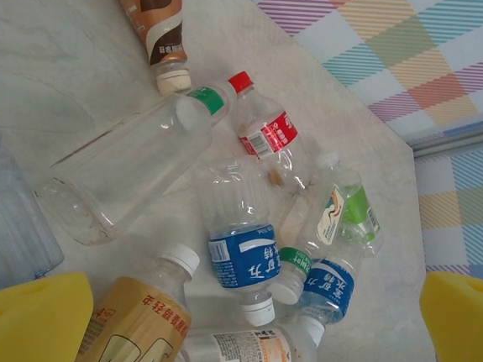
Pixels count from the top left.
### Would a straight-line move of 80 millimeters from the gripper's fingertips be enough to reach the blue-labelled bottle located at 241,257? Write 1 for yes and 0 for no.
0

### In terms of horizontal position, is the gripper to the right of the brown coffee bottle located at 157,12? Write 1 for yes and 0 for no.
1

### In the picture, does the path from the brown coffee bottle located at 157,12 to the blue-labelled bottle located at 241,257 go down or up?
down

